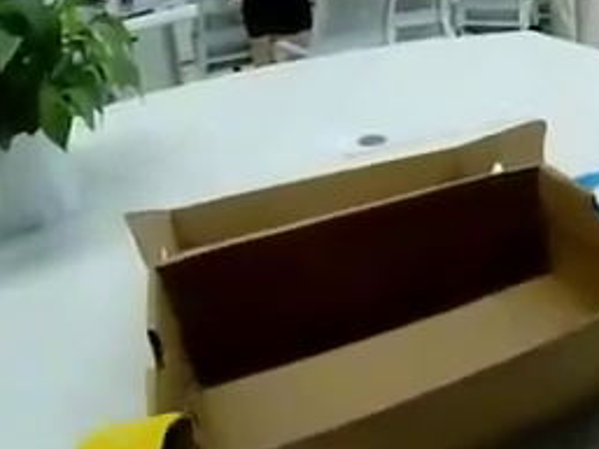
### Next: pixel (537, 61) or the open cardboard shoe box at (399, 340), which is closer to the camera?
open cardboard shoe box at (399, 340)

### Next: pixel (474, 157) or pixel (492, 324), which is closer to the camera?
pixel (492, 324)

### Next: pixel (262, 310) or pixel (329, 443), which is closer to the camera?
pixel (329, 443)

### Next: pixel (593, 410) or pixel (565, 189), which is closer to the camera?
pixel (593, 410)

